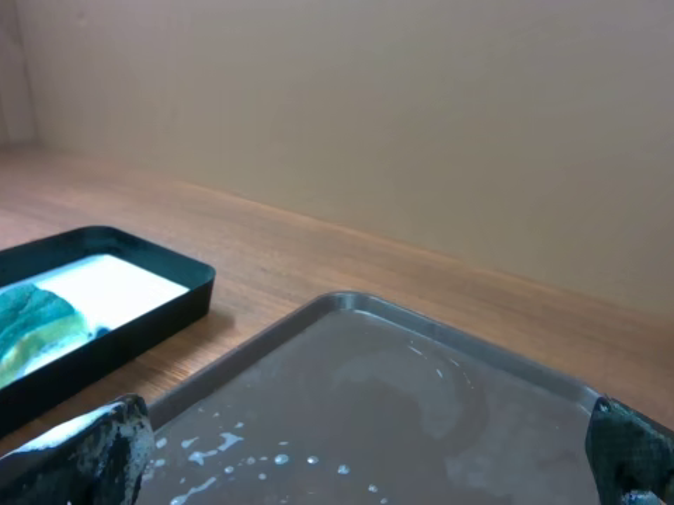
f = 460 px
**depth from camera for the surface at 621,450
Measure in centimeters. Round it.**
8 cm

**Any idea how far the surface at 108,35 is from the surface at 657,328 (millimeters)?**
927 mm

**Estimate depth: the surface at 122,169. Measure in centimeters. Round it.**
85 cm

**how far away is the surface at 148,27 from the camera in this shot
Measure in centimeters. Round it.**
74 cm

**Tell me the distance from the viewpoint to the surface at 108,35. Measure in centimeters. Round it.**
79 cm

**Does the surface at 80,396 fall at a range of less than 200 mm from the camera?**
no

